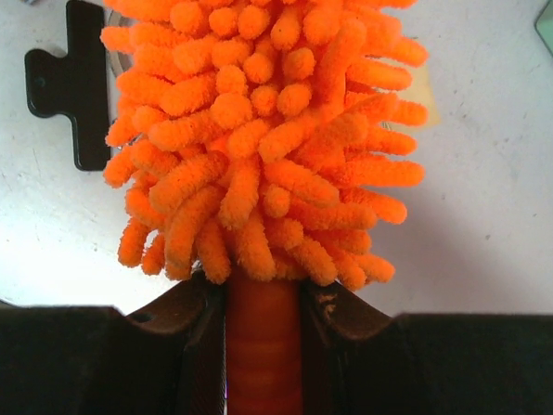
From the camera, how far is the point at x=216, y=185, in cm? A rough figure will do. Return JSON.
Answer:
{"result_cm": 10}
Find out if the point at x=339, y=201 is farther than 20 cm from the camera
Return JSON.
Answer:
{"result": false}
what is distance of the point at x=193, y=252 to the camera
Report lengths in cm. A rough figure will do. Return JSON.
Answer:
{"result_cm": 10}
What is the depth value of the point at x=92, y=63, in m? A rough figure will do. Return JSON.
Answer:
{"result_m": 0.22}
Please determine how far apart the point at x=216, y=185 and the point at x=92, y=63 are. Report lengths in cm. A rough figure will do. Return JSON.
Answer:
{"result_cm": 18}
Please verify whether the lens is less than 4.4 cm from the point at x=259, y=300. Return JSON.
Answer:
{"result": false}
